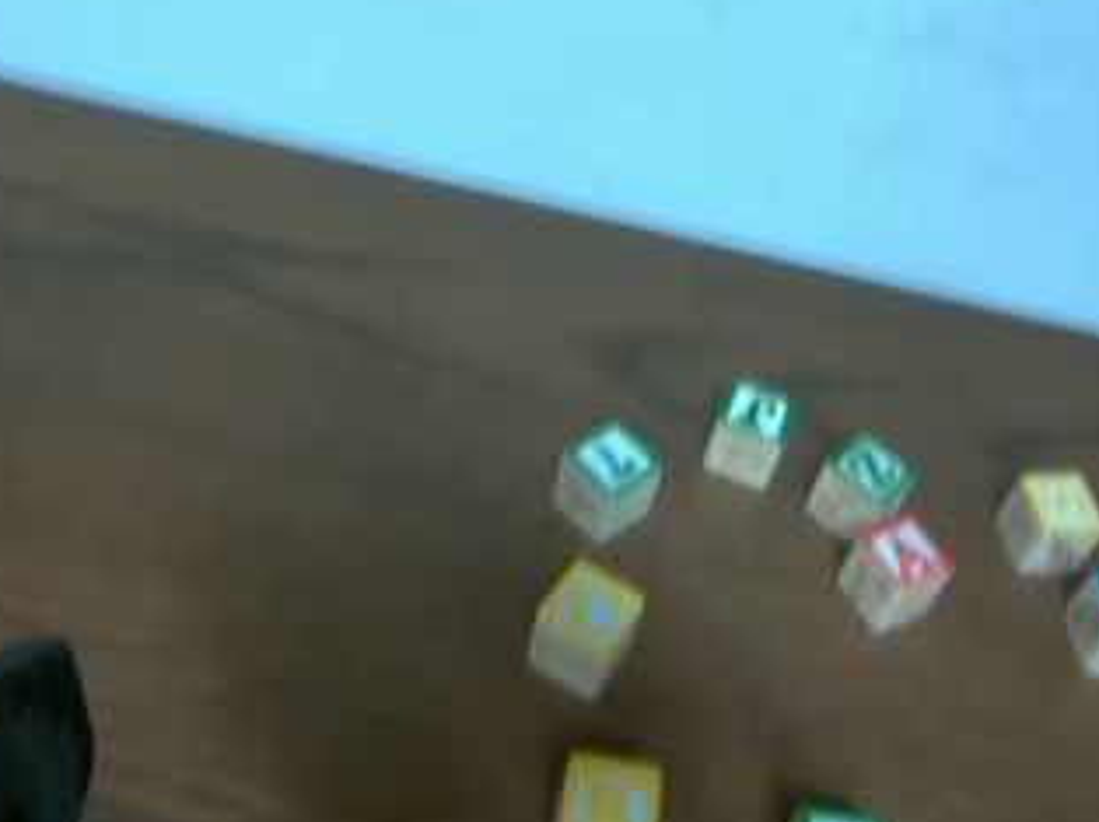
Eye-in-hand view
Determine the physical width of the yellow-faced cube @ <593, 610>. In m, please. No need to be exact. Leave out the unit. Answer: 0.03
